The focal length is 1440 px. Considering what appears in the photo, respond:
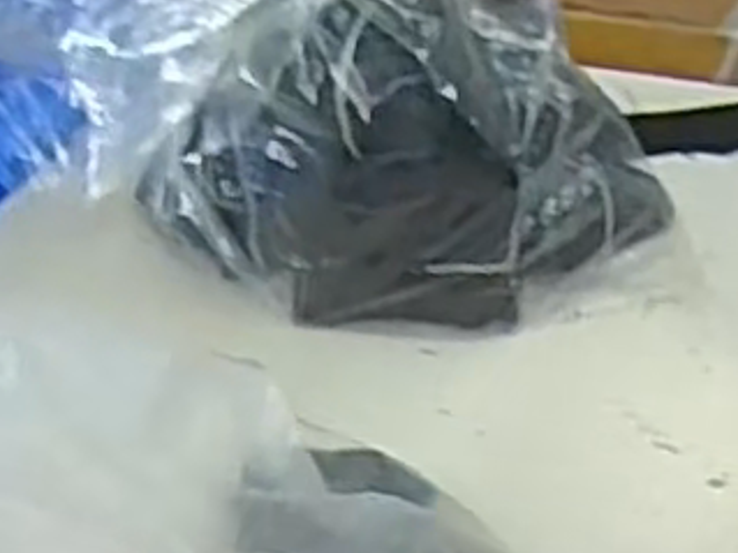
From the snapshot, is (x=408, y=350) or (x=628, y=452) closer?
(x=628, y=452)

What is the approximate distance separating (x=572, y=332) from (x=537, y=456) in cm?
6.2

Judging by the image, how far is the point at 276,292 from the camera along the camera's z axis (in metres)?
0.54

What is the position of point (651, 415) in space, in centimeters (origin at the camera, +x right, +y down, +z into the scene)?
(9.5, 4.7, 48.0)

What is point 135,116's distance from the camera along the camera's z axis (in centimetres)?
56.6

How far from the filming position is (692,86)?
639mm

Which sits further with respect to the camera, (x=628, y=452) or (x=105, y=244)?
(x=105, y=244)

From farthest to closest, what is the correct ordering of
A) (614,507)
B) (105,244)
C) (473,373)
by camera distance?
(105,244) → (473,373) → (614,507)

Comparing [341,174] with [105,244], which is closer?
[341,174]

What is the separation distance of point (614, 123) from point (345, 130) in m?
0.12

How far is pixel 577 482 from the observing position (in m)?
0.46

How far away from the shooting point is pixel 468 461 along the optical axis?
476mm

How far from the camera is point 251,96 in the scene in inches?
19.80

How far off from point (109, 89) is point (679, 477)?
0.26 m

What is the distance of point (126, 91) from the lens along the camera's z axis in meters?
0.56

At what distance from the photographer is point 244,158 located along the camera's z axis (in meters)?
0.52

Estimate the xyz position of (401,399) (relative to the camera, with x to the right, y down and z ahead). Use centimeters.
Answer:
(1.1, 4.2, 50.0)

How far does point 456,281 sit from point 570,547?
0.378 ft

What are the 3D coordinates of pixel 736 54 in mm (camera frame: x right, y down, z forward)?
(171, -104, 654)

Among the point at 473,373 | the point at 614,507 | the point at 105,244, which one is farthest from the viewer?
the point at 105,244

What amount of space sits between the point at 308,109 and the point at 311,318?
0.09m

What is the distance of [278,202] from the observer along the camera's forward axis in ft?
1.69
